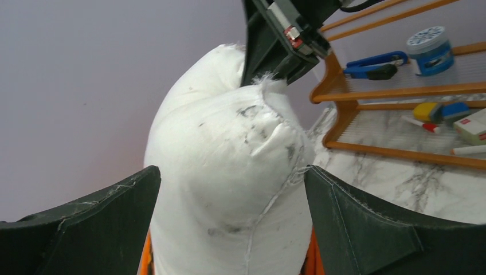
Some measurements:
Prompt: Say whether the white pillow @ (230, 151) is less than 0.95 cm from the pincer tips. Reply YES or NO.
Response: NO.

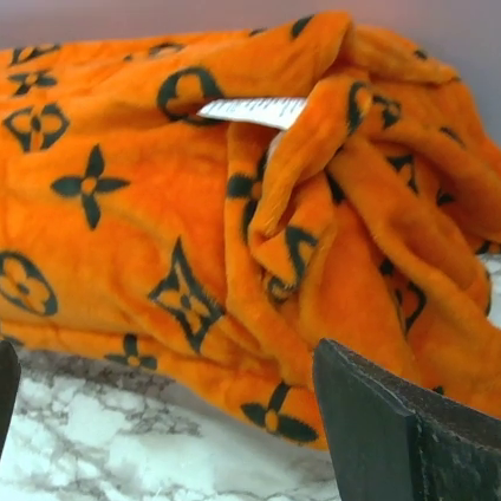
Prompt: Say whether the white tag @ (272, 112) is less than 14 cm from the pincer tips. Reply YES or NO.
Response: NO.

